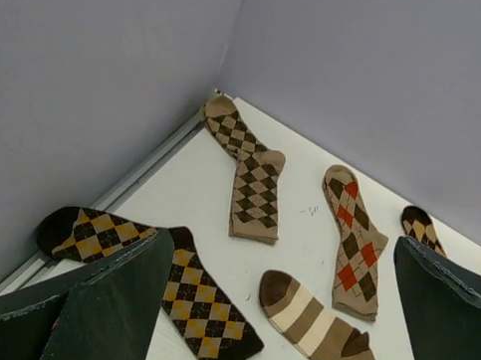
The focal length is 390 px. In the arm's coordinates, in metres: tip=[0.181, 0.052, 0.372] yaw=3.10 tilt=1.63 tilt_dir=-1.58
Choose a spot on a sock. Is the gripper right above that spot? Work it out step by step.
Sock: pixel (334, 345)
Where the gripper would land: below the image
Gap right in the image: about 0.218 m
Gap up in the image: about 0.130 m
Image right, in the arm's axes = (cos(yaw), sin(yaw)) = (cos(3.10), sin(3.10)) = (-0.999, 0.042)
Image up, in the arm's axes = (-sin(yaw), cos(yaw)) = (-0.042, -0.999)
Move = gap right * image right + gap up * image up = 0.218 * (-0.999, 0.042) + 0.130 * (-0.042, -0.999) = (-0.223, -0.121) m
Target = tip + move = (0.181, 0.052) + (-0.223, -0.121) = (-0.042, -0.069) m
Length of the move = sqrt((-0.223)^2 + (-0.121)^2) = 0.254 m
Lined up (within 0.02 m)? 0.254 >= 0.02, so no
